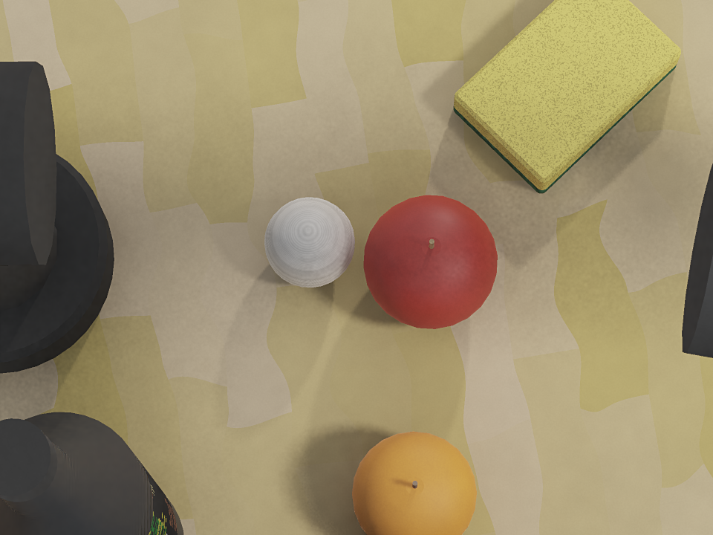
**Distance from the sponge located at [564, 85] to the surface at [633, 232]?**
88 mm

**Distance from the surface at [580, 414] to the surface at [73, 336]?**
270 mm

**Distance from the surface at [414, 309] to the ball located at [309, 242]?**
65 mm

**Distance from the surface at [1, 344] to the surface at [535, 81]?**
314 mm

**I'd like the distance from the camera to the surface at [438, 224].**
1086 mm

**Report the depth value at the ball located at [309, 242].**
1101 mm

